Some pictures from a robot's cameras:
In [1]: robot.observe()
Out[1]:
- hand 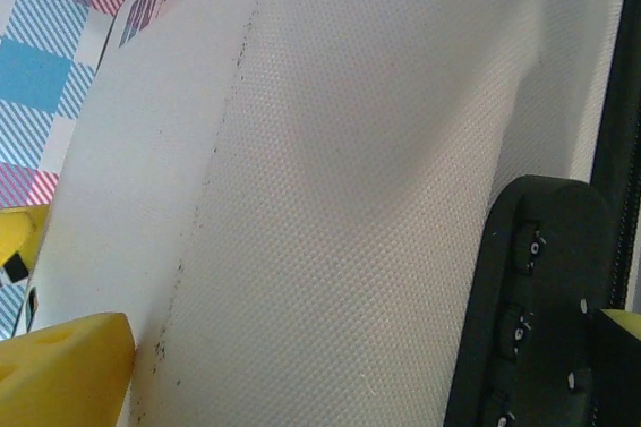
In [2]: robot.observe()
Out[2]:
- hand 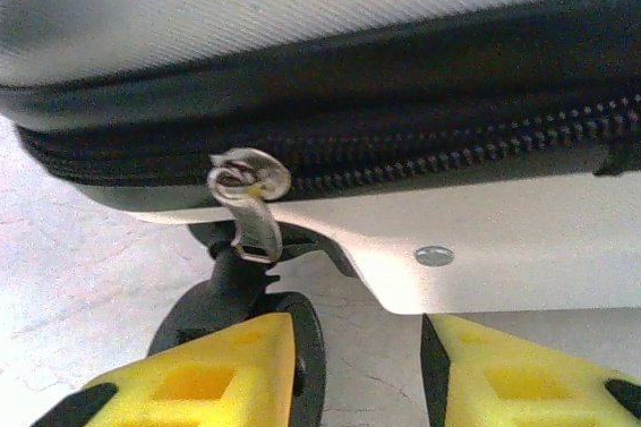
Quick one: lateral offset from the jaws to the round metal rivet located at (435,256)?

0.8 inches to the right.

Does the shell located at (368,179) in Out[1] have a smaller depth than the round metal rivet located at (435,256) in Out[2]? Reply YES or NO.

YES.

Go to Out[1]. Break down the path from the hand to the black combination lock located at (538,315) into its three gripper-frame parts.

1.3 inches to the right, 0.6 inches up, 0.3 inches back.

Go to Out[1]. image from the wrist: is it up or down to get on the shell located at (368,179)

Up.

